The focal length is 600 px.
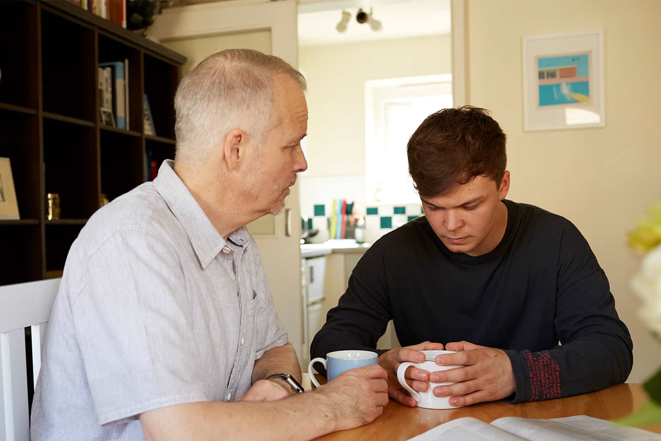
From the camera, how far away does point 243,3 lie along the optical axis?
3.43 m

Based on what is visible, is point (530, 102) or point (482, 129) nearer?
point (482, 129)

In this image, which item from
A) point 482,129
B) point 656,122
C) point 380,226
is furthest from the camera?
point 380,226

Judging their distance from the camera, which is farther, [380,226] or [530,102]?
[380,226]

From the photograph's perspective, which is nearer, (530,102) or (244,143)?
(244,143)

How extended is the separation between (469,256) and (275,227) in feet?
6.48

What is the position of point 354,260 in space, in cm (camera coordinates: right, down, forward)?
(18, 30, 445)

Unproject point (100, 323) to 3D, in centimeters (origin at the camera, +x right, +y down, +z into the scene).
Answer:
(-33, 15, 85)

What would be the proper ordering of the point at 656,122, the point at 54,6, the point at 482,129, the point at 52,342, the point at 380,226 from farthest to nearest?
the point at 380,226 > the point at 656,122 > the point at 54,6 > the point at 482,129 > the point at 52,342

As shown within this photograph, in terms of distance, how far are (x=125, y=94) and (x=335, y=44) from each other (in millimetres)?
2510

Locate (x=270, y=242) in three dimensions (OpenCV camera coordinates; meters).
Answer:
(-0.34, 0.12, 3.40)

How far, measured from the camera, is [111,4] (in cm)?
301

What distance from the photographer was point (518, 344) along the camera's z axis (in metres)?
1.51

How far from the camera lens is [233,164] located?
3.59 feet

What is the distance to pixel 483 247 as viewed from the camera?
1533 mm

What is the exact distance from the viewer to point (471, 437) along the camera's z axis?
847 mm

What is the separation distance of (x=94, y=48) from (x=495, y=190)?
2.05 m

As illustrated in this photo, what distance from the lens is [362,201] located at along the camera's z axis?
5.11 metres

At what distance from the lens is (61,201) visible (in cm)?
278

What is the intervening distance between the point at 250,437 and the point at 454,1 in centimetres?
275

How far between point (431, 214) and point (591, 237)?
1842mm

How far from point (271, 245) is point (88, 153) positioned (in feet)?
3.66

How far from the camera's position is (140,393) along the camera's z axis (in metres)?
0.81
